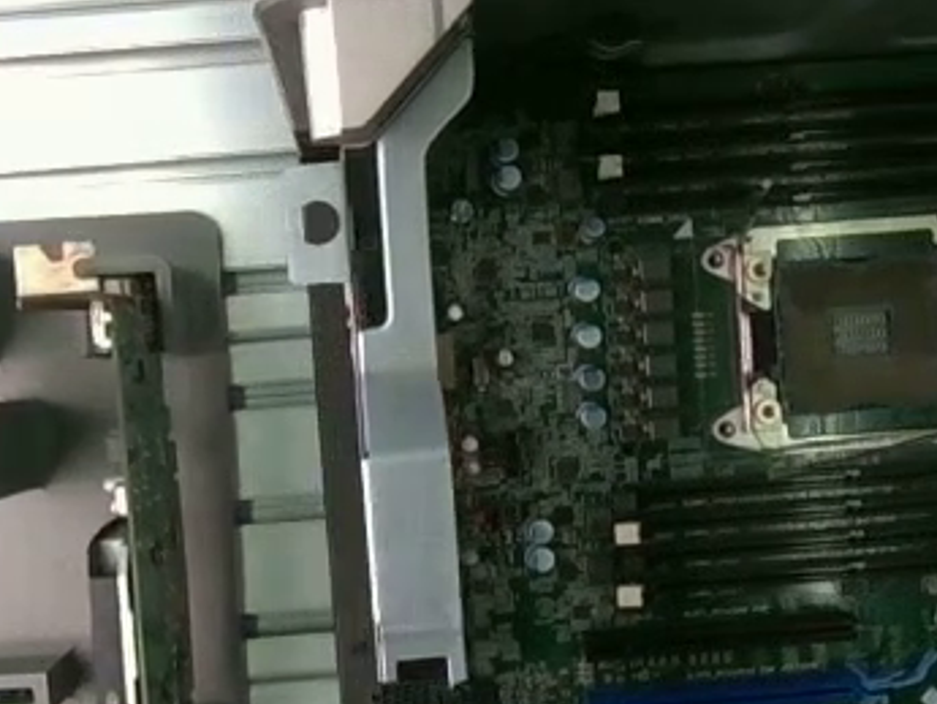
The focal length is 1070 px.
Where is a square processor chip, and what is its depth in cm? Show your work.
Location: (862, 324)
Opposite edges: (861, 250), (868, 410)
Apparent span = sqrt((868 - 861)**2 + (410 - 250)**2) = 160 px
Real span ~ 5.3 cm
Depth = focal length * real span / apparent span = 1070 * 5.3 / 160 = 35.4 cm
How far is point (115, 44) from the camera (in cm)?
36.9
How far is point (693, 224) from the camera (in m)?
0.354
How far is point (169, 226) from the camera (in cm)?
36.5
